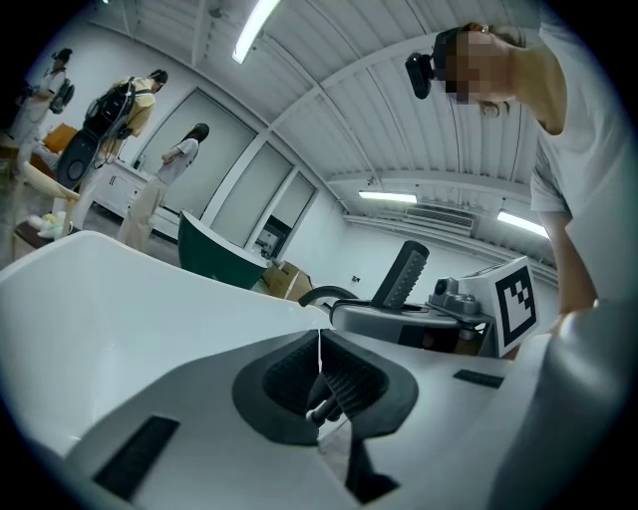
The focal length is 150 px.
point (263, 140) depth from viewpoint: 2.5 m
distance point (263, 140) to point (310, 272): 3.4 m
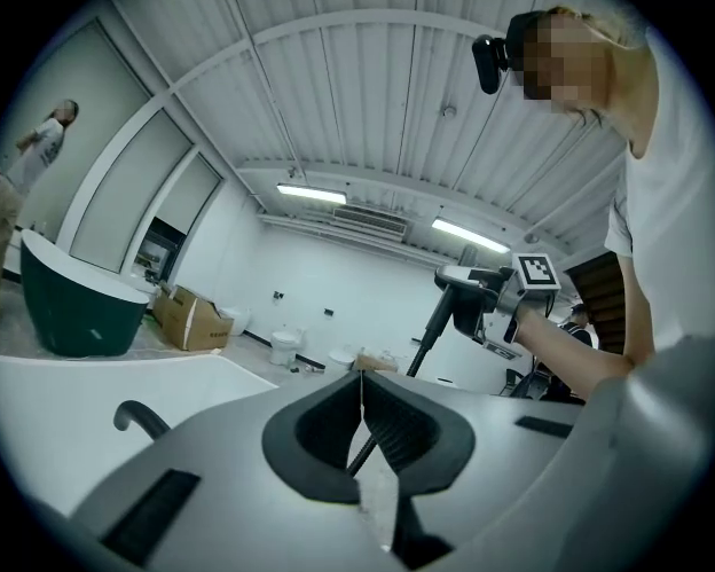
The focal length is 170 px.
point (463, 373) depth from viewpoint: 2.9 m
distance point (235, 294) to point (343, 165): 3.4 m
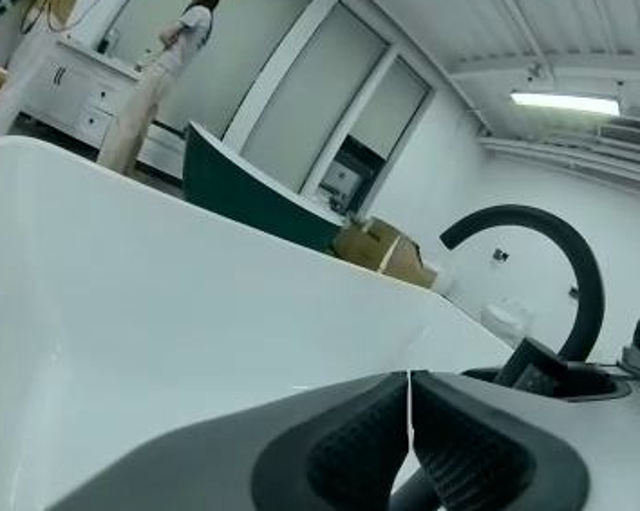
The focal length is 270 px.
point (429, 42) depth from viewpoint: 2.6 m
distance point (480, 141) to point (543, 300): 2.6 m
